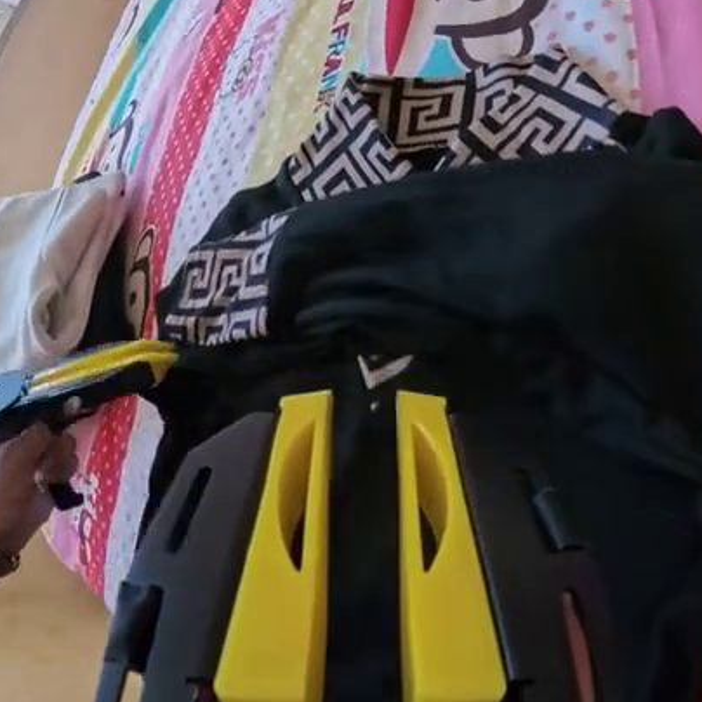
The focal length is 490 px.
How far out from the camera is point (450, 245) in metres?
0.245

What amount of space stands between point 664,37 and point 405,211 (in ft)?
0.632

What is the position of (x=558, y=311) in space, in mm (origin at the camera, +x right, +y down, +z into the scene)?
(87, -18, 195)

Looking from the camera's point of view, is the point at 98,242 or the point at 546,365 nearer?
the point at 546,365

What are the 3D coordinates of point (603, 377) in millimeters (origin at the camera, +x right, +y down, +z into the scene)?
(110, 9, 197)

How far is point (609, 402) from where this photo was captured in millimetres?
196

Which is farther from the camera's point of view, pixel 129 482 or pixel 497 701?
pixel 129 482

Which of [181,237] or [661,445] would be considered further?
[181,237]

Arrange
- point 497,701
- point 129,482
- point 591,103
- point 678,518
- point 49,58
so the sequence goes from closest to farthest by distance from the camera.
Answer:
point 497,701, point 678,518, point 591,103, point 129,482, point 49,58

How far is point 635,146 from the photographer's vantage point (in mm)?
212

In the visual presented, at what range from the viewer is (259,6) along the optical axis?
52.1cm

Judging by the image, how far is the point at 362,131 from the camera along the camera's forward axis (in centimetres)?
32.4

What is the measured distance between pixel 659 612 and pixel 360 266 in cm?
23.1

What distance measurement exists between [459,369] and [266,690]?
211 millimetres

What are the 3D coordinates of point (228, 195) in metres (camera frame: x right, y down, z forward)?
(-0.117, -0.151, 0.454)

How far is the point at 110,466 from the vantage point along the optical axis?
0.497 metres

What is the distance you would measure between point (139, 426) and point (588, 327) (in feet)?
1.407

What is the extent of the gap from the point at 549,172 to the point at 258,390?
0.231 meters

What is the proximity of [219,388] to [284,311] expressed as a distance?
0.098 metres

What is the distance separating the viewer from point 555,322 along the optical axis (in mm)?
199

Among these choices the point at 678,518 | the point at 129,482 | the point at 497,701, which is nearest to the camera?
the point at 497,701

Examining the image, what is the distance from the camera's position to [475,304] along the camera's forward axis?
0.230 m

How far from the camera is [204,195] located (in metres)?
0.485
